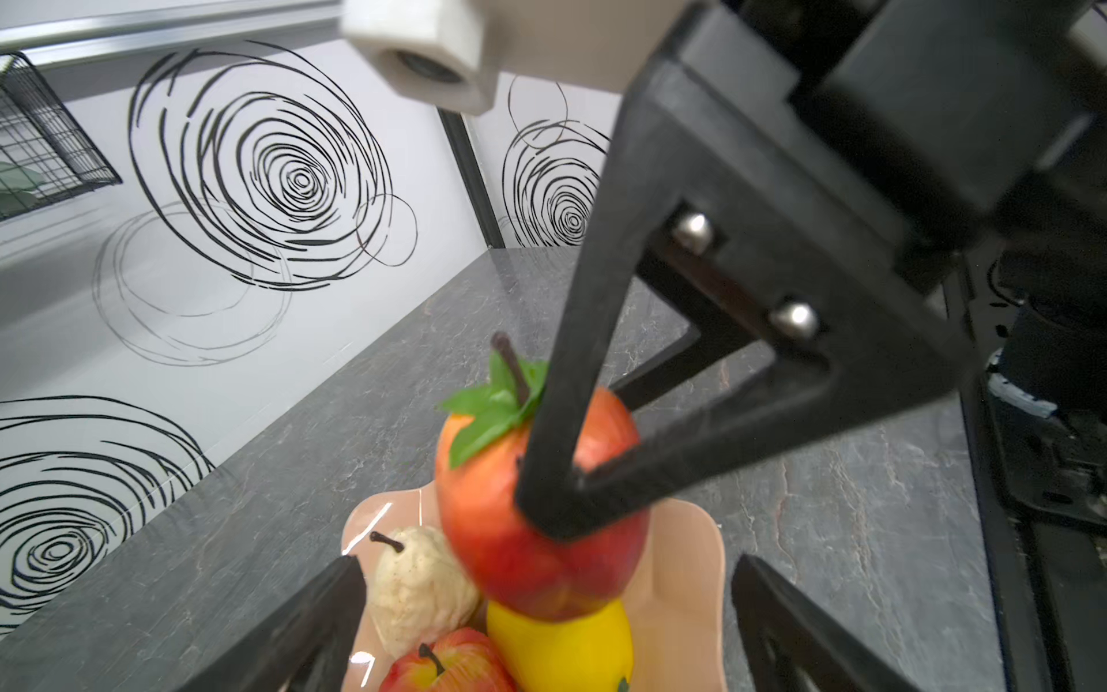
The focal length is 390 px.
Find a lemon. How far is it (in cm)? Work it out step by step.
Pixel: (578, 654)
Endpoints: (497, 648), (632, 645)
Apparent size = sqrt((632 - 497)^2 + (648 - 645)^2) = 135 px
Actual size ≈ 6.6 cm
Depth = focal length * actual size / apparent size = 390 * 6.6 / 135 = 19.1 cm
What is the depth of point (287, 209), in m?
0.578
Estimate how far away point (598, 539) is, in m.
0.092
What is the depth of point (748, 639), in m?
0.086
